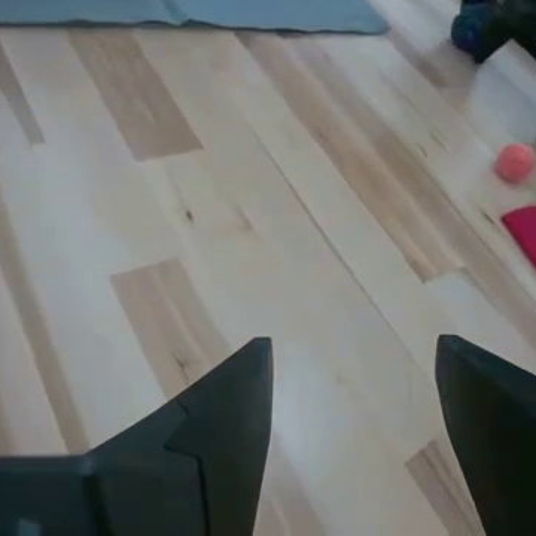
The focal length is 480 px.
In this image, is the small pink ball less than 65 centimeters from the tips of the fingers?
(A) No
(B) Yes
(B) Yes
